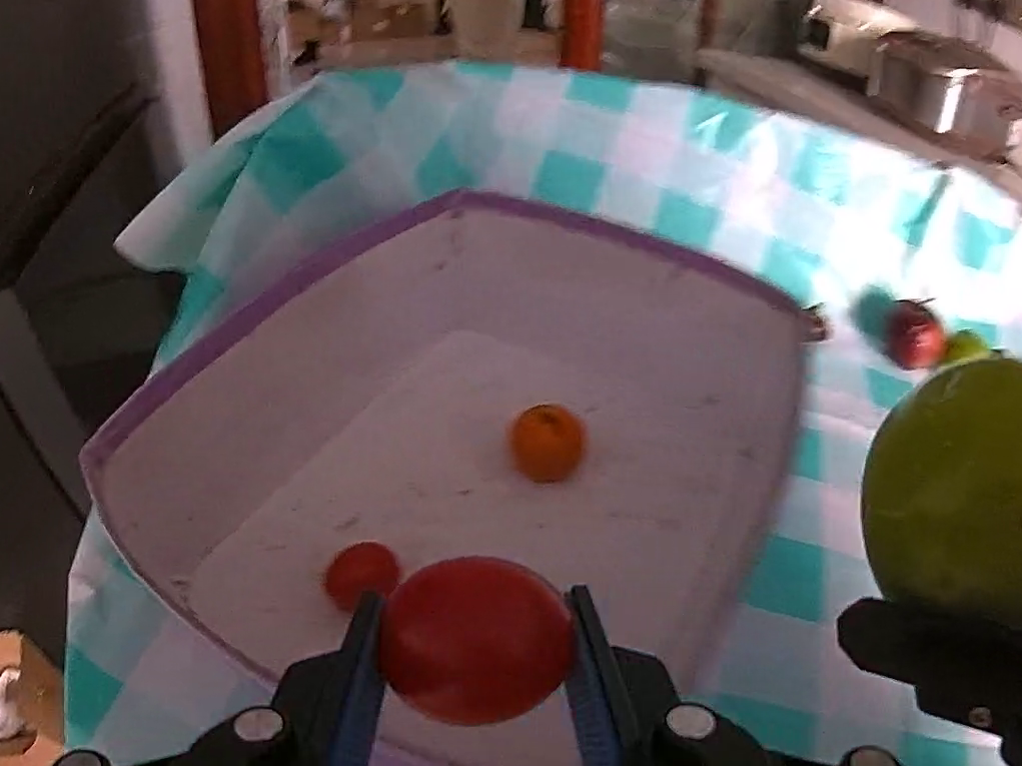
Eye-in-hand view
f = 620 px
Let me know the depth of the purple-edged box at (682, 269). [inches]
Looks like 14.0 in.
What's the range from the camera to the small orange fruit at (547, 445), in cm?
The depth is 35.1 cm.
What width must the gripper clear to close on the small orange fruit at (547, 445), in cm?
Maybe 4.6 cm.
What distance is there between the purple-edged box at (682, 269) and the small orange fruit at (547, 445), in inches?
It's about 5.5 in.
